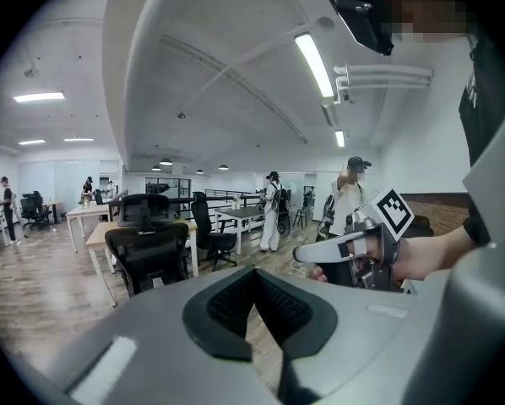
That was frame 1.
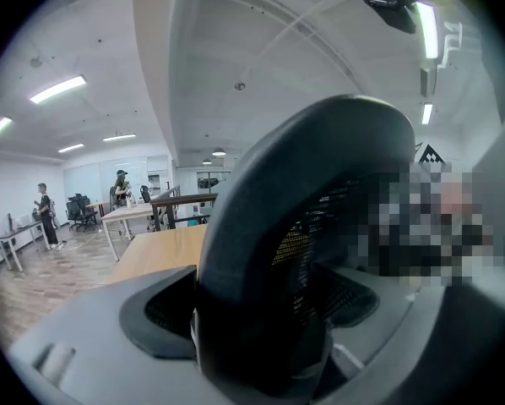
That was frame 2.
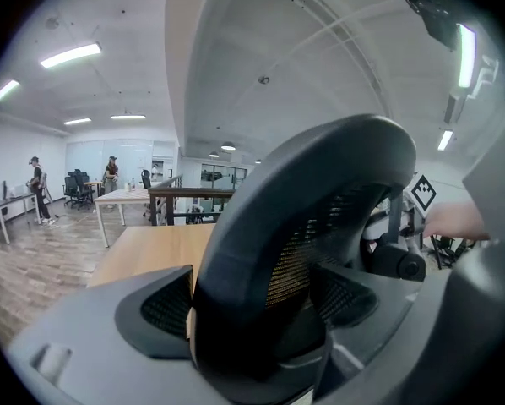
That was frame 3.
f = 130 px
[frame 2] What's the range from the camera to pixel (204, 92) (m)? 2.53 meters
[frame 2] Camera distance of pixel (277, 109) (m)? 3.60 meters
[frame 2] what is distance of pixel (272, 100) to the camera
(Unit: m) 3.12 meters
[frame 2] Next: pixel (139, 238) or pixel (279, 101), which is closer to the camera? pixel (139, 238)
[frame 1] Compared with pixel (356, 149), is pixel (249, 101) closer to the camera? yes
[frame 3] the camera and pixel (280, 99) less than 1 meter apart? no
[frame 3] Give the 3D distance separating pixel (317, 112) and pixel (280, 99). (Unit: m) 1.28 meters
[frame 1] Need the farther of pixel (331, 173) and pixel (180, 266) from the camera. pixel (331, 173)
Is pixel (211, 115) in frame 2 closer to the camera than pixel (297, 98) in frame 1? no
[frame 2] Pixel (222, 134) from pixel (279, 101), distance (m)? 2.97 meters
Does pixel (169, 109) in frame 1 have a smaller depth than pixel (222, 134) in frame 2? yes
